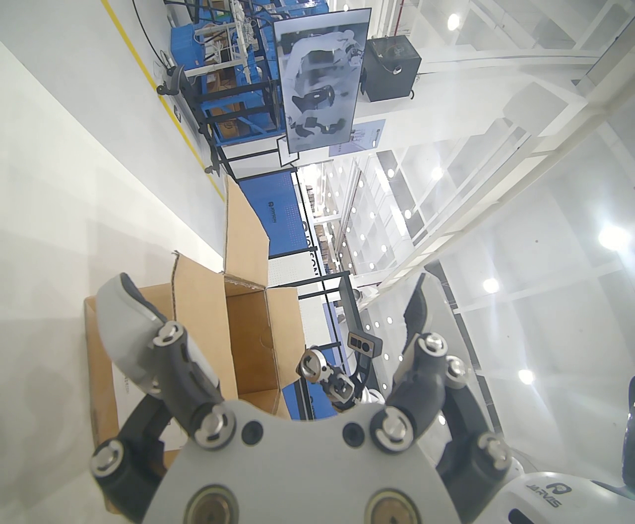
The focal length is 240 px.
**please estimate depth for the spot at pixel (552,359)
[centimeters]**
349.3 centimeters

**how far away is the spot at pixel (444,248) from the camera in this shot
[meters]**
5.361 meters

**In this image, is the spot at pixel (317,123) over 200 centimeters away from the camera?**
yes

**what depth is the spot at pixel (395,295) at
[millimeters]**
6631 millimeters

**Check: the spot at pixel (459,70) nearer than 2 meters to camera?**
no

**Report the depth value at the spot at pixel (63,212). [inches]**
9.8 inches

